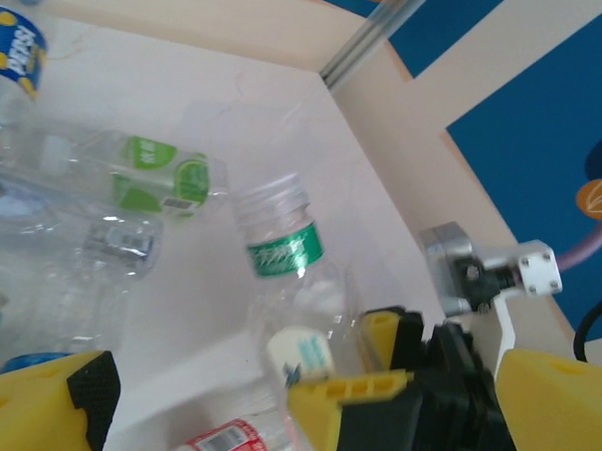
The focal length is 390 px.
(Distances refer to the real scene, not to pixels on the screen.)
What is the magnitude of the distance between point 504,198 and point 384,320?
1.651 feet

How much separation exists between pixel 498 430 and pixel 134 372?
25.9cm

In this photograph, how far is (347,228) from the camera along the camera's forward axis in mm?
583

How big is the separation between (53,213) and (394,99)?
2.075 feet

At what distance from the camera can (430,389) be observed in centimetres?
17.8

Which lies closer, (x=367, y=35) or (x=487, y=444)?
(x=487, y=444)

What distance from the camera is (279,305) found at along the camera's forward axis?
0.660 ft

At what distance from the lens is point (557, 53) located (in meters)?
0.58

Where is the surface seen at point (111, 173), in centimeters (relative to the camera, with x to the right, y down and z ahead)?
(-15.8, -4.3, 32.5)

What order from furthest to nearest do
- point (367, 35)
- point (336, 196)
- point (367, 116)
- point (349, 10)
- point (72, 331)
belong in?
point (367, 116) → point (367, 35) → point (349, 10) → point (336, 196) → point (72, 331)

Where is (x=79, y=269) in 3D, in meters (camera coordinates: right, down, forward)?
(-0.181, 0.036, 0.317)

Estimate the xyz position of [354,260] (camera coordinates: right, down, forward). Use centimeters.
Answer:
(7.6, 4.9, 55.6)

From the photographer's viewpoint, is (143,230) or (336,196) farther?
(336,196)

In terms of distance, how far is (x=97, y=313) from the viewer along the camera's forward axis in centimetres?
31.1

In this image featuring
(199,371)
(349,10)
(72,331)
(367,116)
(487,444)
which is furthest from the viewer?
(367,116)

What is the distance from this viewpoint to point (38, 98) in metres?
0.37

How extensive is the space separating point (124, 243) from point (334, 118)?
0.52m

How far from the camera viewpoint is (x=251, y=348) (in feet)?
1.26

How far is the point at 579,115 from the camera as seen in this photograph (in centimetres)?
57.4

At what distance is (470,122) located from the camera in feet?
2.21

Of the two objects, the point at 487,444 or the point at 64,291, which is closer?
the point at 487,444

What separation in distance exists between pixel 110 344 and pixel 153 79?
325 millimetres

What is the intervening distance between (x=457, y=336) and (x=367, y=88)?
2.165 feet
